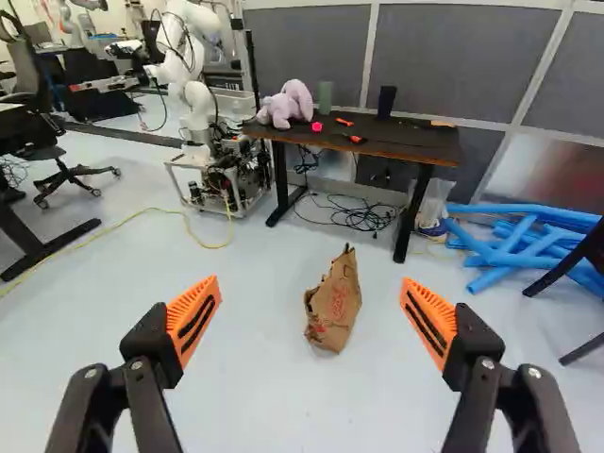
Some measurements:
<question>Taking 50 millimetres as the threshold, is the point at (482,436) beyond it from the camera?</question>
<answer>yes</answer>
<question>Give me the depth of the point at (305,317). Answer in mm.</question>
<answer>1059 millimetres</answer>
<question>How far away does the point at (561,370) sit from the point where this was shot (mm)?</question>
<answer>870 millimetres</answer>
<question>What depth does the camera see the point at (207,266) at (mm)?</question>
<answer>1293 millimetres</answer>
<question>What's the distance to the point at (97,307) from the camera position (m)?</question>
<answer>1.093 metres</answer>
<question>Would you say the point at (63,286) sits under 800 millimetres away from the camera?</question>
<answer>no</answer>
